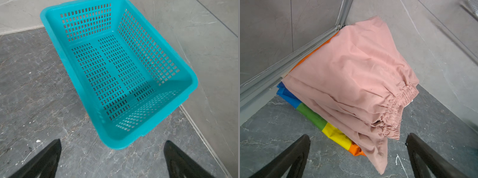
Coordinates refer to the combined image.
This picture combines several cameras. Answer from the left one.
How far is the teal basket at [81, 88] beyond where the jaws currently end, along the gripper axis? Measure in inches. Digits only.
4.4
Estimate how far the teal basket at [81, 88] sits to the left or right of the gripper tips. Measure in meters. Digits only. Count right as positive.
-0.058
